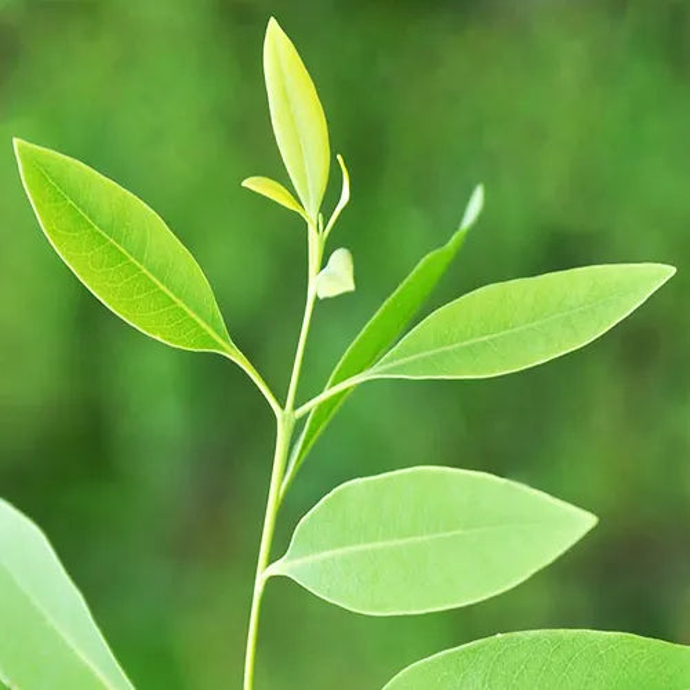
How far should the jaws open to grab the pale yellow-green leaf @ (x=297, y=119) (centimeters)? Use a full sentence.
The physical width of the pale yellow-green leaf @ (x=297, y=119) comes out to 0.8 centimeters.
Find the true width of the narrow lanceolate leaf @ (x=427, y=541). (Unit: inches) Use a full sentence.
The narrow lanceolate leaf @ (x=427, y=541) is roughly 0.8 inches across.
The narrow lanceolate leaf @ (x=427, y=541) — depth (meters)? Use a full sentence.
From the viewpoint of this photo, the narrow lanceolate leaf @ (x=427, y=541) is 0.224 meters away.
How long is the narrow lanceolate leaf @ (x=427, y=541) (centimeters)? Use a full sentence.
The length of the narrow lanceolate leaf @ (x=427, y=541) is about 4.8 centimeters.
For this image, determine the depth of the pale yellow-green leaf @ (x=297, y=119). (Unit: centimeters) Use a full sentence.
In this image, the depth of the pale yellow-green leaf @ (x=297, y=119) is roughly 24.1 centimeters.
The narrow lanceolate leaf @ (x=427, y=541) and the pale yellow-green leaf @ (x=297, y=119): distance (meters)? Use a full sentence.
From the narrow lanceolate leaf @ (x=427, y=541) to the pale yellow-green leaf @ (x=297, y=119) it is 0.069 meters.
